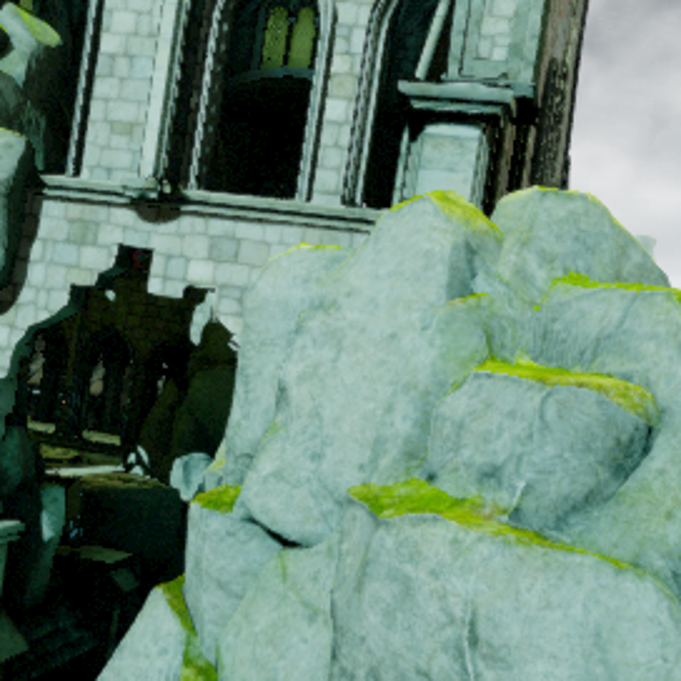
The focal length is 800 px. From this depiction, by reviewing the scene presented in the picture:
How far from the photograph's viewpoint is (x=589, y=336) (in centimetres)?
676

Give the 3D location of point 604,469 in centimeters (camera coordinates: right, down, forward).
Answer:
(200, 98, 582)

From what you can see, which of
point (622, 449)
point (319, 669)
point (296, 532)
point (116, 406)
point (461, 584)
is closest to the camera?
point (461, 584)

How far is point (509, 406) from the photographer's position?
240 inches

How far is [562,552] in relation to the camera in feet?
17.3

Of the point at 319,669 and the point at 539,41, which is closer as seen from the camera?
the point at 319,669

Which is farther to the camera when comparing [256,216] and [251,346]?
[256,216]

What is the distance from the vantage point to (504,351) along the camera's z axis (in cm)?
731

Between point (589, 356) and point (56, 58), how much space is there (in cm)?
1366

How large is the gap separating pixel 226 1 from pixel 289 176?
16.7 m

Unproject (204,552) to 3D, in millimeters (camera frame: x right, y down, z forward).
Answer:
(-1341, 2160, 8062)

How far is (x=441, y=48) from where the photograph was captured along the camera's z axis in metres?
9.02

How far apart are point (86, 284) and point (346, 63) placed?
19.8 ft

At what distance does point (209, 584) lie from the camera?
8.04 m

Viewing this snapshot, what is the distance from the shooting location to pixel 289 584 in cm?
756

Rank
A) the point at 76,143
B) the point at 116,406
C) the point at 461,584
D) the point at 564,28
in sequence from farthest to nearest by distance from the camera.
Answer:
1. the point at 116,406
2. the point at 564,28
3. the point at 76,143
4. the point at 461,584

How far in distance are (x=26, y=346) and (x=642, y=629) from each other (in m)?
13.1

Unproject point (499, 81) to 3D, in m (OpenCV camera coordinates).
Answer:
(1.71, -2.68, 8.51)

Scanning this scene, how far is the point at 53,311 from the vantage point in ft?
49.3

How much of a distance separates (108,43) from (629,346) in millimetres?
12421

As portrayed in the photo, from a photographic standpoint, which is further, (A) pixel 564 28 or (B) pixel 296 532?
(A) pixel 564 28

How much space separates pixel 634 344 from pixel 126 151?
1133cm

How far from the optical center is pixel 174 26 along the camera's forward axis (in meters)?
14.4
